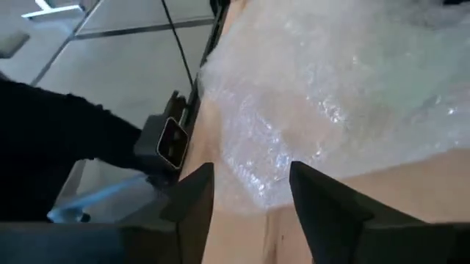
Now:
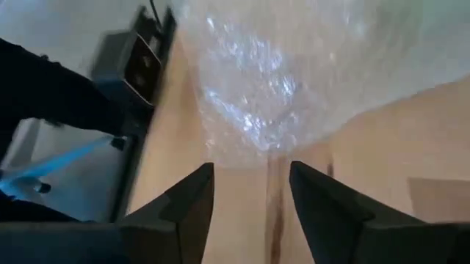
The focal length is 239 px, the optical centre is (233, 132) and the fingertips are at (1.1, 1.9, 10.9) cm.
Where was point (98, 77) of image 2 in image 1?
[138, 149]
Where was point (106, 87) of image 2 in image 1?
[146, 157]
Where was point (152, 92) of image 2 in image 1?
[180, 159]
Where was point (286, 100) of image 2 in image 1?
[283, 164]
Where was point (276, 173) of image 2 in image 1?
[273, 226]
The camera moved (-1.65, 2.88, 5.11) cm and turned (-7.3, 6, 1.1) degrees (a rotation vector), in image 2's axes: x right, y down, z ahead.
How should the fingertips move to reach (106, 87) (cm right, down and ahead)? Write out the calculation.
Match in image 1: (146, 157)
Lens distortion: small
Corrected for the turn = (146, 157) rotated by (7.3, -6, -1.1) degrees = (117, 129)
Parallax in y = 129 − 87 = 42 px
Pixels from centre = 129 − 132 = -3 px
Depth = (focal length × move down − pixels from centre × move ahead) ÷ parallax = (239 × 2.88 − (-3) × 5.11) ÷ 42 = (688.32 − (-15.33)) ÷ 42 = 703.65 ÷ 42 = 16.8 cm
Right of the camera = (x − centre x) × depth ÷ focal length = (106 − 233) × 16.8 ÷ 239 = -8.9 cm
Down from the camera = (y − centre y) × depth ÷ focal length = (87 − 132) × 16.8 ÷ 239 = -3.2 cm
From the fingertips = (right, down, depth) − fingertips = (-8.9, -3.2, 16.8) − (1.1, 1.9, 10.9) = (-10.0, -5.1, 5.9) cm
Between the fingers? no
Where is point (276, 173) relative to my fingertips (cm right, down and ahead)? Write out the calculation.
Match in image 1: (273, 226)
Lens distortion: small
Corrected for the turn = (273, 226) rotated by (7.3, -6, -1.1) degrees = (248, 191)
Parallax in x = 248 − 276 = -28 px
Pixels from centre = 248 − 233 = 15 px
Depth = (focal length × move right − pixels from centre × move ahead) ÷ parallax = (239 × (-1.65) − 15 × 5.11) ÷ (-28) = (-394.35 − 76.65) ÷ (-28) = -471 ÷ (-28) = 16.8 cm
Right of the camera = (x − centre x) × depth ÷ focal length = (276 − 233) × 16.8 ÷ 239 = 3.0 cm
Down from the camera = (y − centre y) × depth ÷ focal length = (173 − 132) × 16.8 ÷ 239 = 2.9 cm
From the fingertips = (right, down, depth) − fingertips = (3.0, 2.9, 16.8) − (1.1, 1.9, 10.9) = (1.9, 1.0, 5.9) cm
Between the fingers? no
